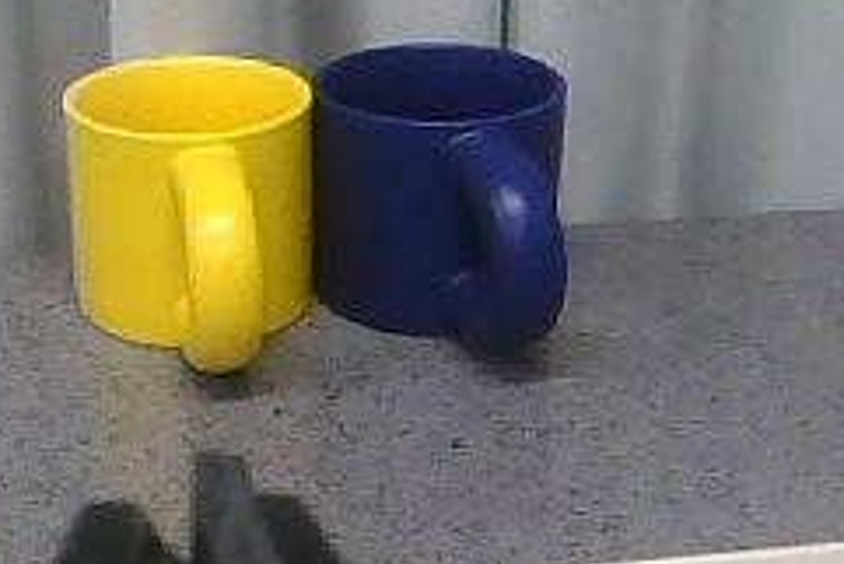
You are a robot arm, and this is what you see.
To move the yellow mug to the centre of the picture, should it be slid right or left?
right
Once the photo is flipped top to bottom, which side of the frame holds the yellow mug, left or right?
left
